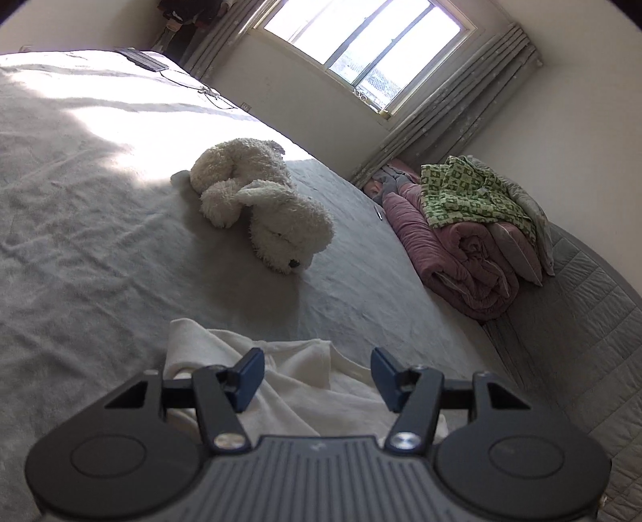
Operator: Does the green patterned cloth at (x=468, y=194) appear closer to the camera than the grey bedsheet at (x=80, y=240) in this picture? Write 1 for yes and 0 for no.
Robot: 0
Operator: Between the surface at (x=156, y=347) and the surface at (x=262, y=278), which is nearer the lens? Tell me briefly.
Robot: It's the surface at (x=156, y=347).
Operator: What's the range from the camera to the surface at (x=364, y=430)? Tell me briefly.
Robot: Somewhere near 11.9 inches.
